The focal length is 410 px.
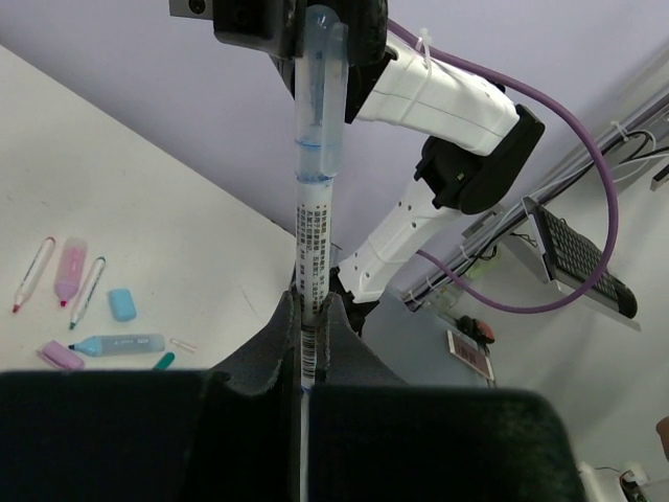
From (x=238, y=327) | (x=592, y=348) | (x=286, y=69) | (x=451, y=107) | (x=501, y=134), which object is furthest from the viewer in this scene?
(x=592, y=348)

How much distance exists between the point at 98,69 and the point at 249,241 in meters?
0.414

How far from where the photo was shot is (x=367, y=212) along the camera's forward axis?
2.893 feet

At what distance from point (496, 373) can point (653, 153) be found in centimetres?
89.4

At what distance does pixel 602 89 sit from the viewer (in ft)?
2.364

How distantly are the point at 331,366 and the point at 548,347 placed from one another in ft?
4.360

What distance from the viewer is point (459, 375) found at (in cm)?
91.3

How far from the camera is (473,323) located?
1.095 meters

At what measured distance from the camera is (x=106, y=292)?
0.513 m

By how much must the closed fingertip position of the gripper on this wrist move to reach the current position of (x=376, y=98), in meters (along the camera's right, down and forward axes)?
(0.038, -0.132, 0.151)

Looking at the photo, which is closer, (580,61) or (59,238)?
(59,238)

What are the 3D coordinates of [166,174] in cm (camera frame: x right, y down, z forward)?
(-30.0, -14.3, 73.5)

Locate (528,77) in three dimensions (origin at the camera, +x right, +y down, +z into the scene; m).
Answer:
(0.344, -0.309, 0.713)

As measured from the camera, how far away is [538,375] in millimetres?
1288

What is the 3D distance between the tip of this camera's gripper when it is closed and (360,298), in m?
0.426

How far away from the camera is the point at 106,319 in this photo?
49.0 centimetres

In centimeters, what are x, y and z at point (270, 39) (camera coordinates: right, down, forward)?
(-1.4, -4.8, 9.1)

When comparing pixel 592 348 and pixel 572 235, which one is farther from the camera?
pixel 592 348

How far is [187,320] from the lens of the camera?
1.844ft

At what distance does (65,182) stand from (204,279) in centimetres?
24.0

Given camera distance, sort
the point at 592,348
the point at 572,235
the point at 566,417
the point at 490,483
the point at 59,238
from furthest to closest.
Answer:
the point at 566,417 > the point at 592,348 > the point at 572,235 > the point at 59,238 > the point at 490,483

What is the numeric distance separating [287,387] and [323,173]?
0.221 feet

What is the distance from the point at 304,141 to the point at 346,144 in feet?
2.313

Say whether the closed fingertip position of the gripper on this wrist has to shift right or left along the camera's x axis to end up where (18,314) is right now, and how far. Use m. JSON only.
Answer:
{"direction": "left", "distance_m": 0.331}

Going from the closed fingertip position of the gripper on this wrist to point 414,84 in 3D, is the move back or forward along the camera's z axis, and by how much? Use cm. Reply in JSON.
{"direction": "forward", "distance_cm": 16.1}

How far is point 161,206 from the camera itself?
675 millimetres

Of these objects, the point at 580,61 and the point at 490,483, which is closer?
the point at 490,483
